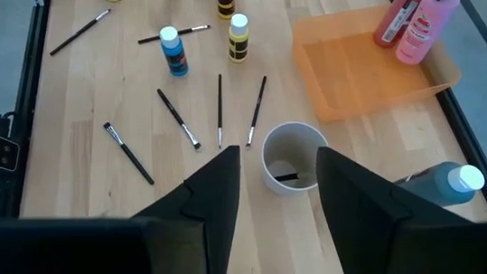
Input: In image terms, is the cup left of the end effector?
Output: no
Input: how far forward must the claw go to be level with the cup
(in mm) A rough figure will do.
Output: 269mm
